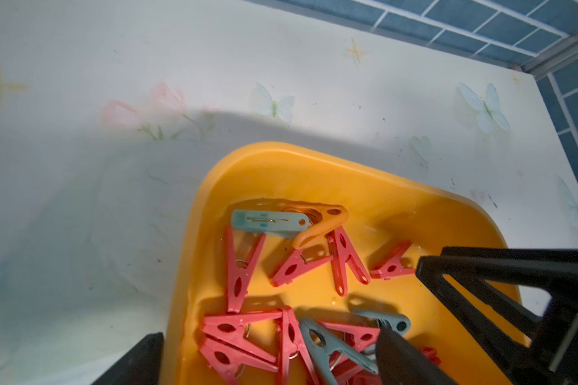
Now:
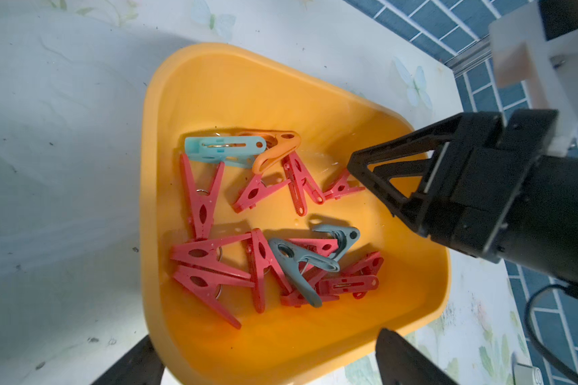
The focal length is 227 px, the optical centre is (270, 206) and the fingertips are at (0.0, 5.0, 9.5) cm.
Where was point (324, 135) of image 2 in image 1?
[377, 209]
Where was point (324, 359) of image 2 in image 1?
out of view
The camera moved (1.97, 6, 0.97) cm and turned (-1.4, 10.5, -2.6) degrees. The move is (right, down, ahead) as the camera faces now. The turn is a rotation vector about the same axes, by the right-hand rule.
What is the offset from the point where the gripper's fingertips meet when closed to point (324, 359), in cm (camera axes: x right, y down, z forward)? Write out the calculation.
In image 1: out of view, so can't triangulate
Depth ≈ 11.8 cm
Right of the camera ≈ 2.8 cm
Down from the camera ≈ 7.5 cm
From the fingertips = (right, down, depth) − fingertips = (2.8, 7.5, 11.8) − (0.0, 5.0, 9.5) = (2.8, 2.5, 2.3) cm
Between the fingers? no
